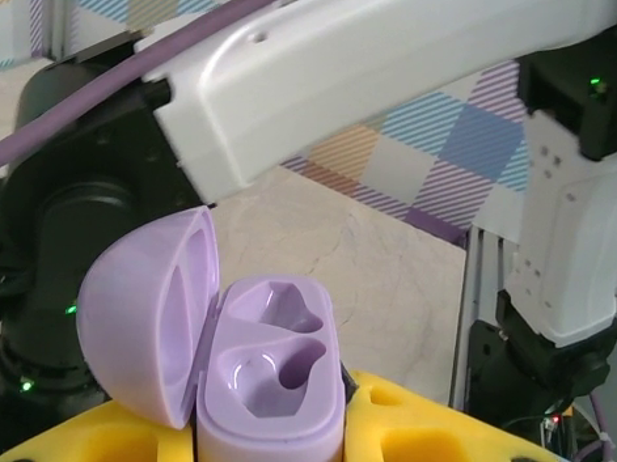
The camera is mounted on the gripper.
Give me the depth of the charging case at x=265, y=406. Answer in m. Maybe 0.074 m.
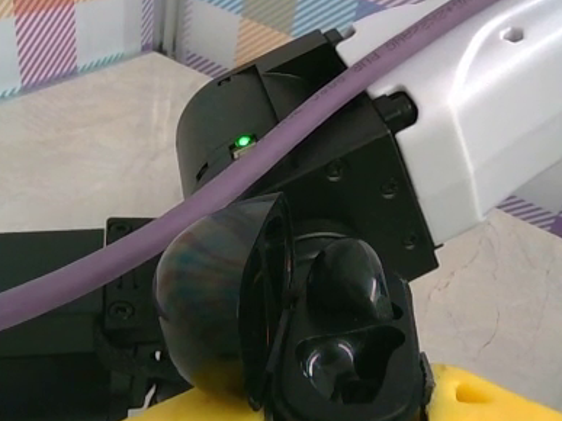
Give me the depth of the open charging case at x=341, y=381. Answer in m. Maybe 0.080 m.
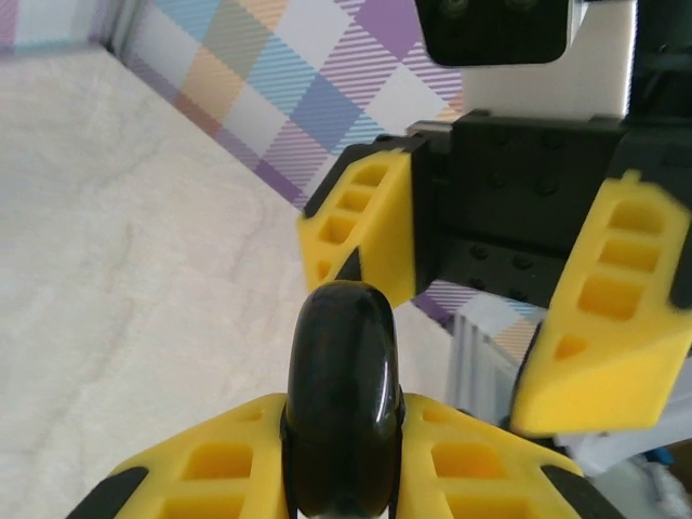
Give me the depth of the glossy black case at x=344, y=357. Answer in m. Maybe 0.070 m.
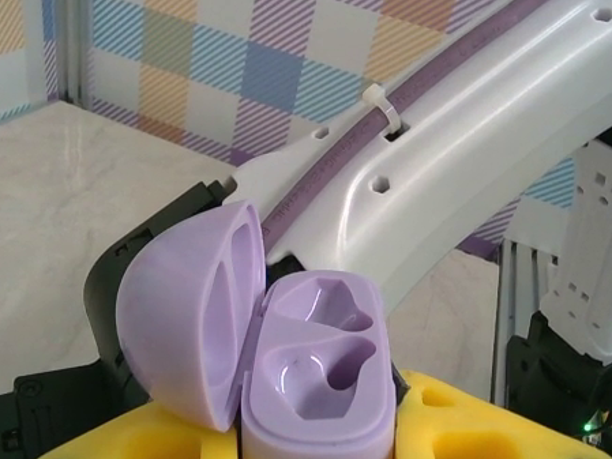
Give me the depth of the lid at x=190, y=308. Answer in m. Maybe 0.064 m.
